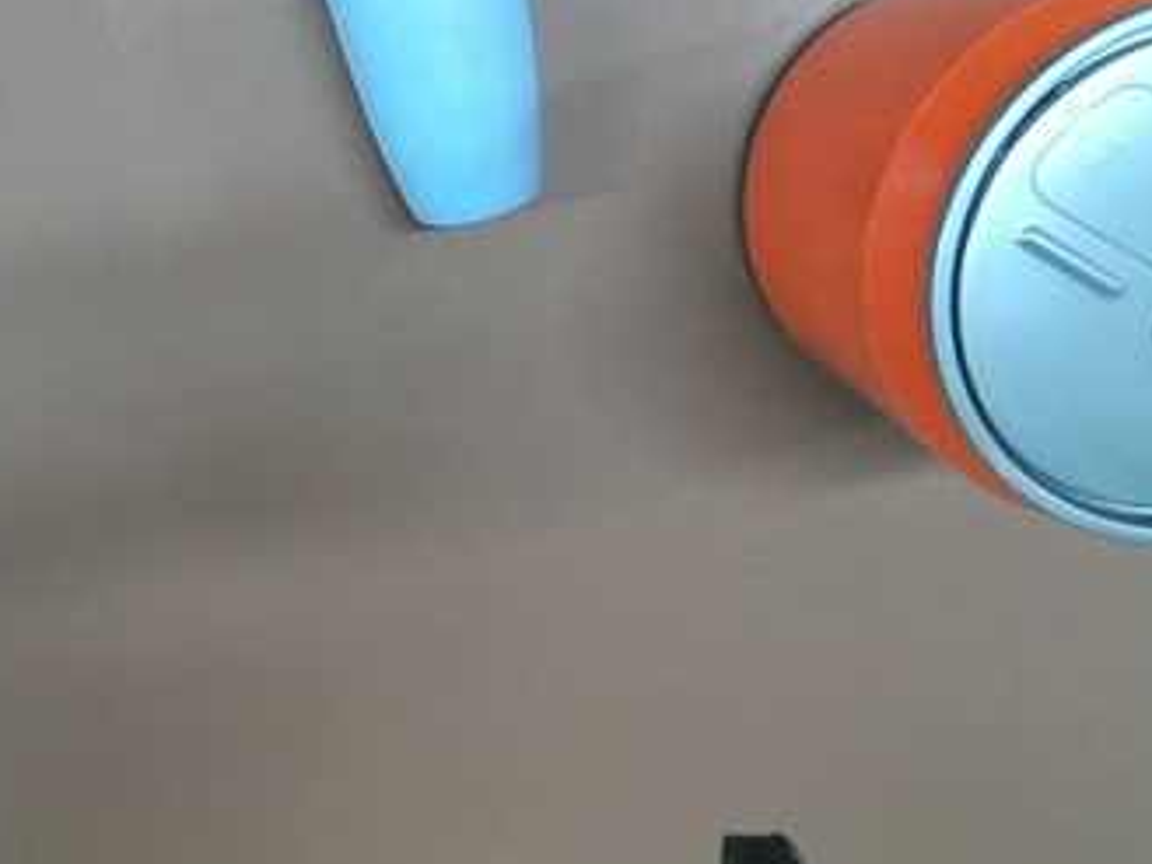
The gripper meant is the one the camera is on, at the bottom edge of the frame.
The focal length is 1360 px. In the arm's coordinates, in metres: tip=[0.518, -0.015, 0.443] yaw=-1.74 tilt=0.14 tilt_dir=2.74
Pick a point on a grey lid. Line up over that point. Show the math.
Grey lid: pixel (1122, 250)
Where the gripper would land: (411, 254)
Error right in the image ≈ 0.211 m
Error up in the image ≈ 0.033 m
Image right, in the arm's axes = (cos(yaw), sin(yaw)) = (cos(-1.74), sin(-1.74)) = (-0.168, -0.986)
Image up, in the arm's axes = (-sin(yaw), cos(yaw)) = (0.986, -0.168)
Move = error right × image right + error up × image up = 0.211 × (-0.168, -0.986) + 0.033 × (0.986, -0.168) = (-0.003, -0.214) m
New position = tip + move = (0.518, -0.015) + (-0.003, -0.214) = (0.515, -0.229) m
Distance to move = √((-0.003)² + (-0.214)²) = 0.214 m
Lined up to begin with (within 0.02 m)? 0.214 ≥ 0.02, so no
